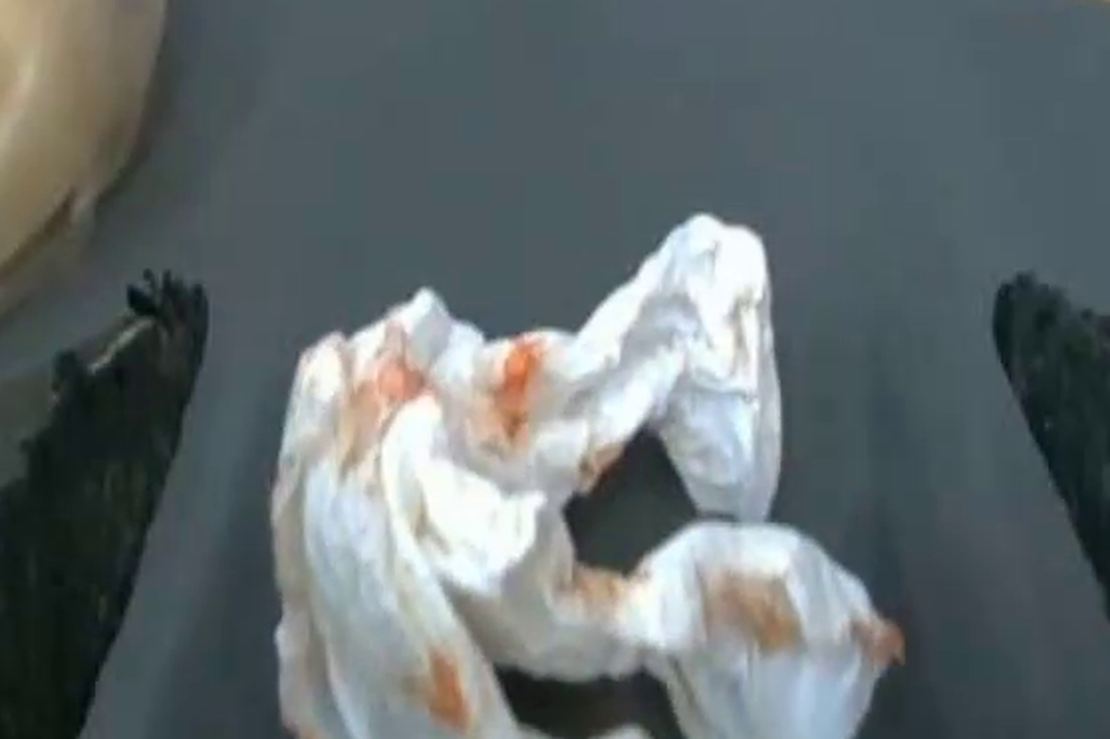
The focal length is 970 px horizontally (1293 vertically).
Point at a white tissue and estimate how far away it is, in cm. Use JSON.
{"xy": [416, 497], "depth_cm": 10.9}
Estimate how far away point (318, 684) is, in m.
0.111
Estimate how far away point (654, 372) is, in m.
0.125
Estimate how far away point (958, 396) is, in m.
0.156
